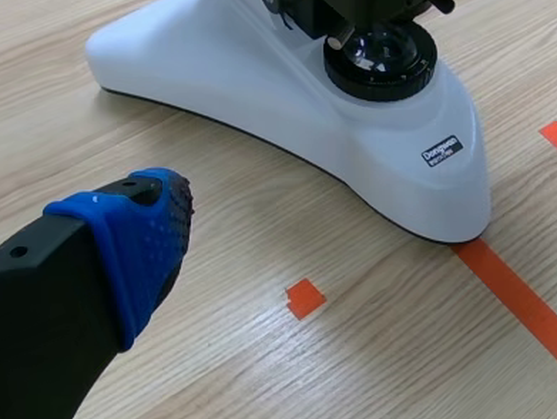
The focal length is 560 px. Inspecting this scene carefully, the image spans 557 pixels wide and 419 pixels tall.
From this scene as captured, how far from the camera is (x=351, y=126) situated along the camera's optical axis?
311 mm

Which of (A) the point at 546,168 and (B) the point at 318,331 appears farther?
(A) the point at 546,168

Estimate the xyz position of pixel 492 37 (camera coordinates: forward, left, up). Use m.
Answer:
(0.435, -0.173, 0.140)

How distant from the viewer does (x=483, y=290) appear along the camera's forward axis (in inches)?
12.51

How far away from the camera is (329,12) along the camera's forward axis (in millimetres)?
319

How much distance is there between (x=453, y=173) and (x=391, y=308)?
8.5cm

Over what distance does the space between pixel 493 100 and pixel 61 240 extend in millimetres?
374

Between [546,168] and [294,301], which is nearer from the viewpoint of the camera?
[294,301]

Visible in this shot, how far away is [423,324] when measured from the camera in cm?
31.0

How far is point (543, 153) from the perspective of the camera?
0.37m

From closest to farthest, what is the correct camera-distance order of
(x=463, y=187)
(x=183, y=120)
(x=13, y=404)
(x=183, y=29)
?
(x=13, y=404) → (x=463, y=187) → (x=183, y=29) → (x=183, y=120)

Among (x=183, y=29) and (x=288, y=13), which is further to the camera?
(x=183, y=29)

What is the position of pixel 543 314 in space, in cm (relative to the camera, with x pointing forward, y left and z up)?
(30.6, -15.2, -6.0)

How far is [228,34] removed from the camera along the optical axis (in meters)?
0.36

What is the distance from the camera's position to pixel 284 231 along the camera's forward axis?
13.85 inches

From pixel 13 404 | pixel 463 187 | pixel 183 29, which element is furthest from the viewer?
pixel 183 29

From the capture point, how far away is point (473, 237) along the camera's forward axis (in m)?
0.32

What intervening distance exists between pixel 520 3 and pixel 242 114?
27.4 centimetres

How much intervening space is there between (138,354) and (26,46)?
0.28 meters

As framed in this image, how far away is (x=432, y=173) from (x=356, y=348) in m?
0.10

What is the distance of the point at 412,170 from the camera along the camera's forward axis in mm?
302

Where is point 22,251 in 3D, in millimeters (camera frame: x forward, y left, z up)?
(88, 38, -6)

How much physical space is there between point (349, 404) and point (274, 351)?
5.0cm
